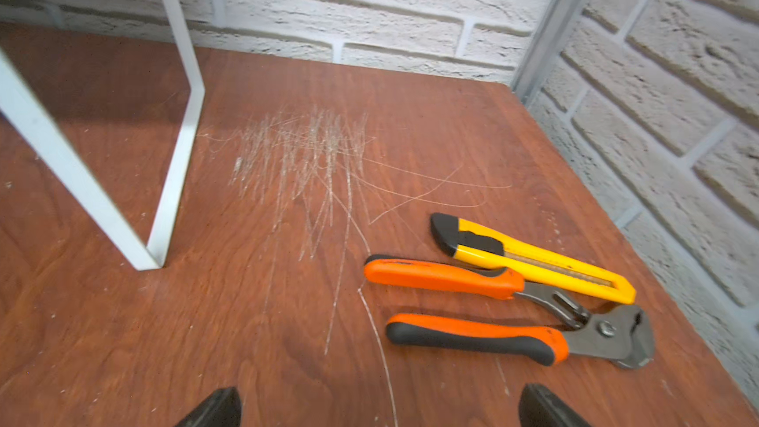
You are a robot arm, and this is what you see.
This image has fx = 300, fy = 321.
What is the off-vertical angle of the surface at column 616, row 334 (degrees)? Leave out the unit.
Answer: 78
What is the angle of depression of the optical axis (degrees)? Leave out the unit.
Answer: 44
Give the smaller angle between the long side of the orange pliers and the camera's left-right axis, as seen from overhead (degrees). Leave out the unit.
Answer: 3
